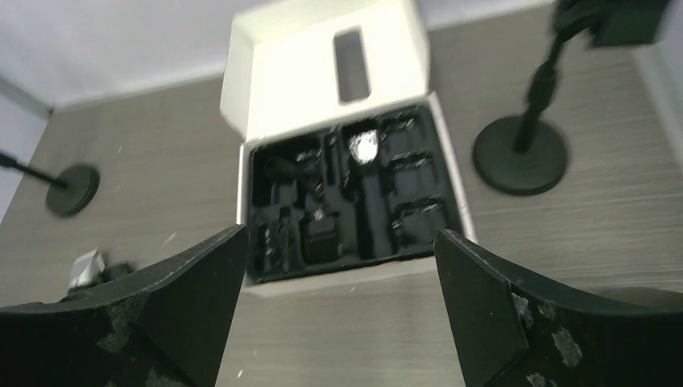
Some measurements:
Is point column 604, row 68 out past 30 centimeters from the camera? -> yep
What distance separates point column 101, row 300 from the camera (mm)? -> Close to 69 millimeters.
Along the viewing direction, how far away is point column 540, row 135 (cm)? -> Maybe 41.9 centimeters.
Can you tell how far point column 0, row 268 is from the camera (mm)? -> Roughly 629 millimeters from the viewpoint.
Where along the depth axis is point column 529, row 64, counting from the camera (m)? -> Point column 529, row 64 sits about 0.484 meters away.
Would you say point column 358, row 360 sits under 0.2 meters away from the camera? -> nope
